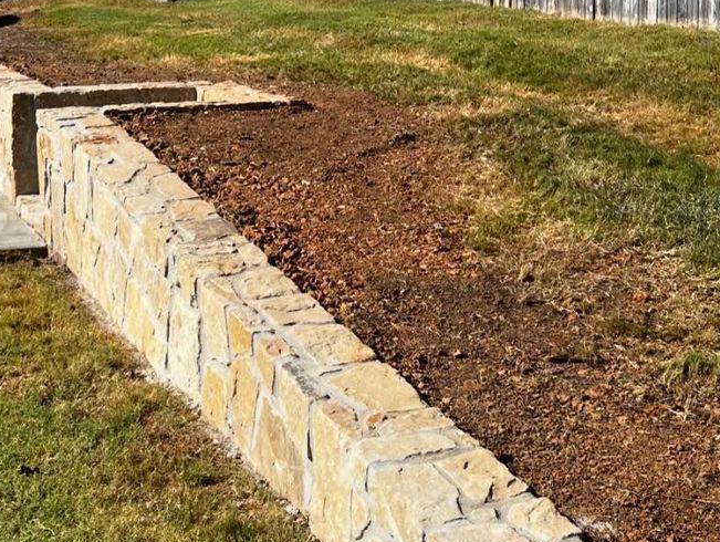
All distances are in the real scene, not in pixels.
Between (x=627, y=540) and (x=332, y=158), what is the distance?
3529 mm

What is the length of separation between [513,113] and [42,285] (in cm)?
273

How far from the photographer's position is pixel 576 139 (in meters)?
6.16

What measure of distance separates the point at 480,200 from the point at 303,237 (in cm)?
90

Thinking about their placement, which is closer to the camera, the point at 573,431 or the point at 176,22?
the point at 573,431

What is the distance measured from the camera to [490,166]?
5856 millimetres

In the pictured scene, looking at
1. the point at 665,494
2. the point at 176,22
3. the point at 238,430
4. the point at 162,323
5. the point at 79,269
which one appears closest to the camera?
the point at 665,494

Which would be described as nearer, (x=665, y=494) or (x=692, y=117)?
(x=665, y=494)

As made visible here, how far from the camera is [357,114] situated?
6950mm

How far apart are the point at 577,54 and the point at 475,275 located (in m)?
4.27

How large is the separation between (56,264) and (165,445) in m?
2.75

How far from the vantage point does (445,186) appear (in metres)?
5.64

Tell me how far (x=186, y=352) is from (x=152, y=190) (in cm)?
108

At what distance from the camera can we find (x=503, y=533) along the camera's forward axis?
8.86ft

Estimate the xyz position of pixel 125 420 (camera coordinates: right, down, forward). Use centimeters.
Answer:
(-86, 55, 438)

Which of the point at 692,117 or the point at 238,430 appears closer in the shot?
the point at 238,430

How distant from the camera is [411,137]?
20.9 feet

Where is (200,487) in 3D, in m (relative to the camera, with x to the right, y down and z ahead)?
(-0.51, 0.70, 3.84)

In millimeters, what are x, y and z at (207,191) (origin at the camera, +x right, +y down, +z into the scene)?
(-712, -368, 5580)

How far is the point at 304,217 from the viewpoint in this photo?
5.27 m

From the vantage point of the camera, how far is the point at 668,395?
11.9ft

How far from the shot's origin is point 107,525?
357cm

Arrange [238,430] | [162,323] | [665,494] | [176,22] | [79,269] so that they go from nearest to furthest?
[665,494] → [238,430] → [162,323] → [79,269] → [176,22]
